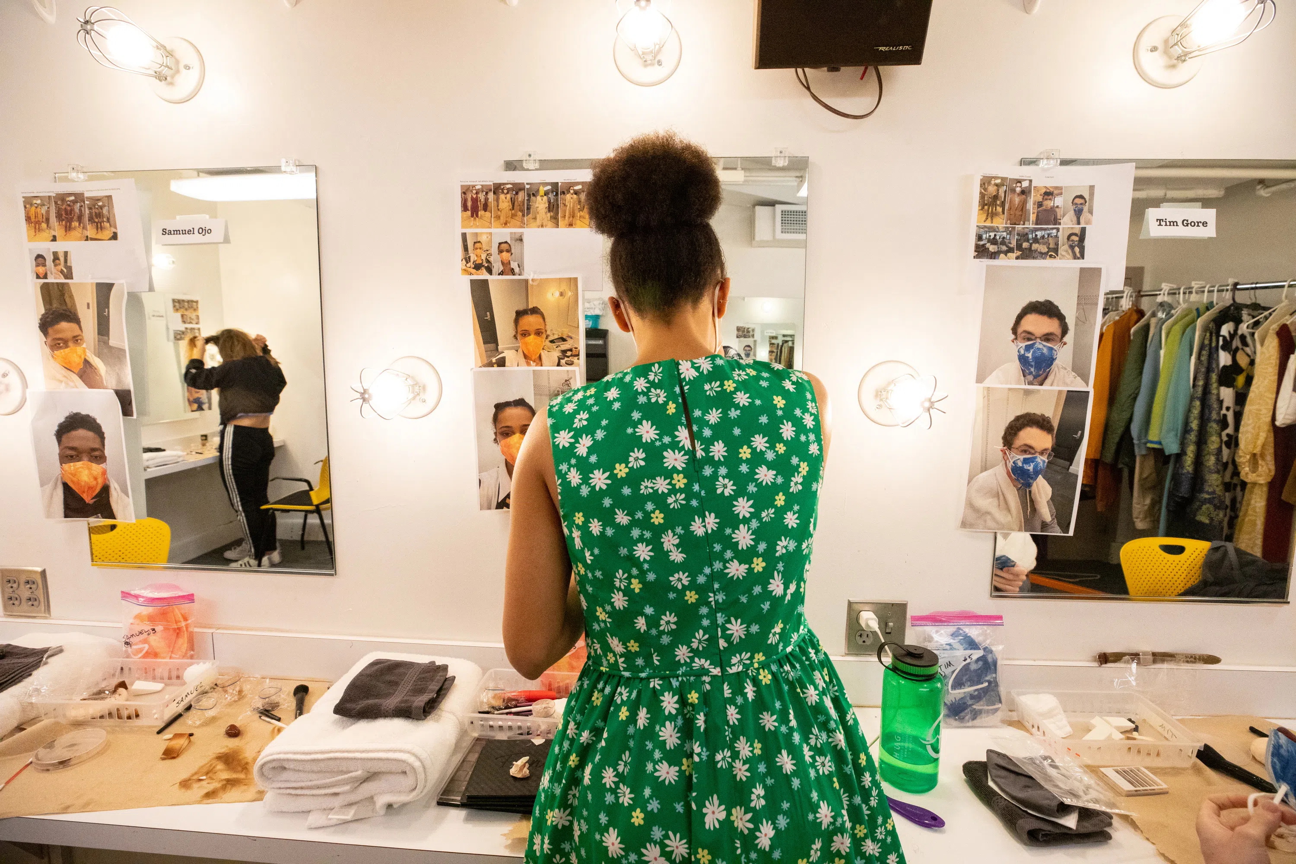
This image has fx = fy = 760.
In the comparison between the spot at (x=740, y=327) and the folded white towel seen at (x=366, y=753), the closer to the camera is the folded white towel seen at (x=366, y=753).
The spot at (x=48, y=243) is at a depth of 126.0 cm.
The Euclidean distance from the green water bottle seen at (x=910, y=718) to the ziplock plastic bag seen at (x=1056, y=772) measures 20.1 cm.
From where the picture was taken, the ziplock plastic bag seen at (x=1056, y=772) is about 103.4 cm away.
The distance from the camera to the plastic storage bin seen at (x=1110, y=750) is 107.6 cm.
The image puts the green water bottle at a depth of 106.0 cm.
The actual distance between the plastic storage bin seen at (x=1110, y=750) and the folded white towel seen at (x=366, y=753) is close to 101.9 cm.
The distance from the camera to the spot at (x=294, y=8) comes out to 118.6 cm.
